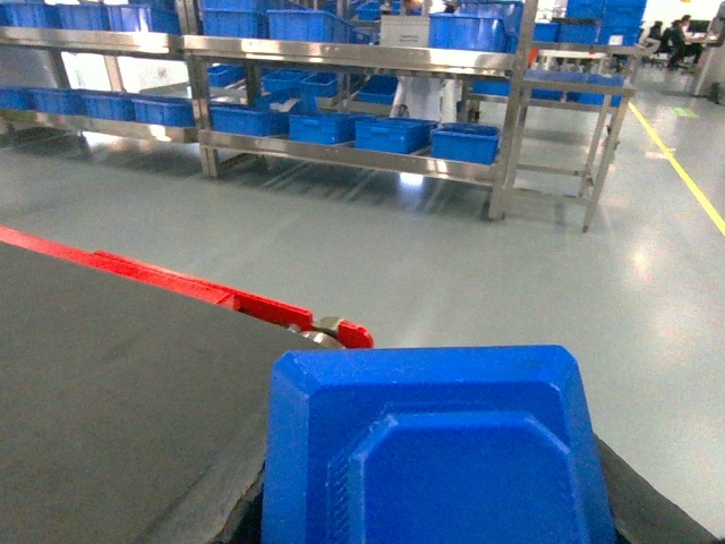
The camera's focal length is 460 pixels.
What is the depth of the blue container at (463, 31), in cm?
231.9
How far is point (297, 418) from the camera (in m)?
0.062
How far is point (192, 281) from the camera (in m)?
0.546
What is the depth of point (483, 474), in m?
0.060
